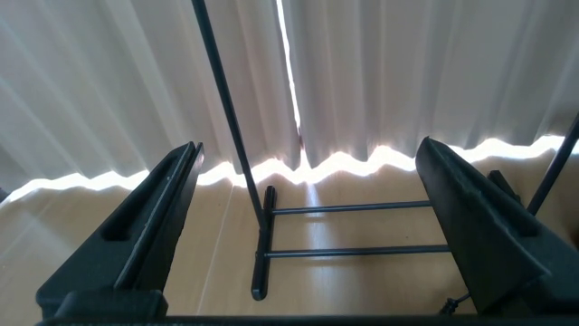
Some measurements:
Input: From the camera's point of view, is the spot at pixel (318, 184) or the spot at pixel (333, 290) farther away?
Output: the spot at pixel (318, 184)
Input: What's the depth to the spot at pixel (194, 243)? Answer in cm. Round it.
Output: 92 cm
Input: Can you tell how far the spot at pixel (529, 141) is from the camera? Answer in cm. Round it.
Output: 97 cm
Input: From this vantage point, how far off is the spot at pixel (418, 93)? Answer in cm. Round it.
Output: 87 cm
